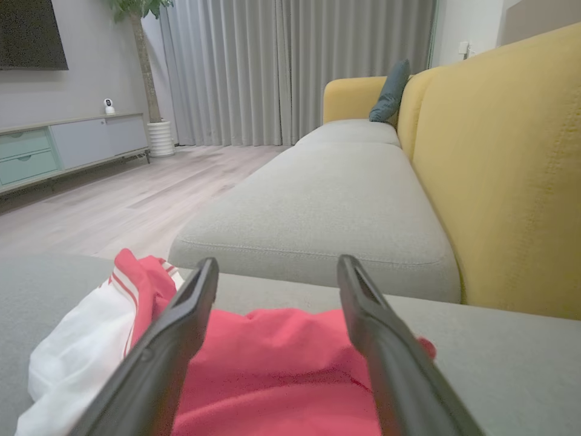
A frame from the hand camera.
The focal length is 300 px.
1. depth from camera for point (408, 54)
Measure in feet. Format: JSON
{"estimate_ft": 10.4}
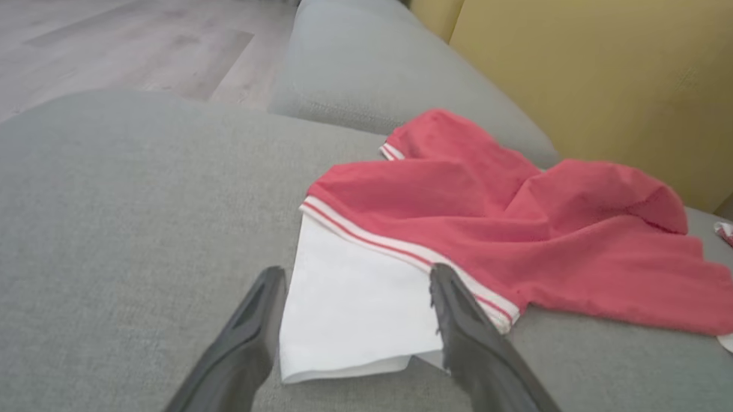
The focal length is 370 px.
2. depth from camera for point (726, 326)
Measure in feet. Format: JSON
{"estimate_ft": 0.9}
